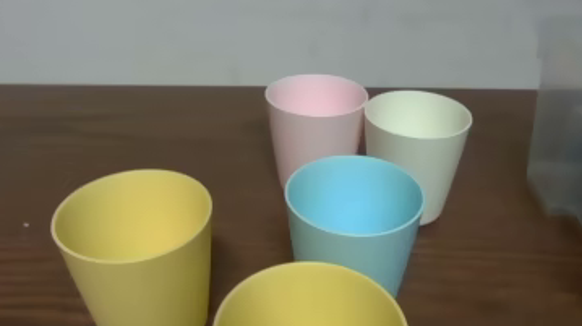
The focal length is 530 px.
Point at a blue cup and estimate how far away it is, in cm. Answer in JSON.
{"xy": [354, 198], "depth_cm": 32.2}
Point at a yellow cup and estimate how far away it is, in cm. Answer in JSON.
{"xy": [132, 231], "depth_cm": 29.3}
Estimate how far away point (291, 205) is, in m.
0.27
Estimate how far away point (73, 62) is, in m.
0.57
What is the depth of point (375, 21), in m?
0.57
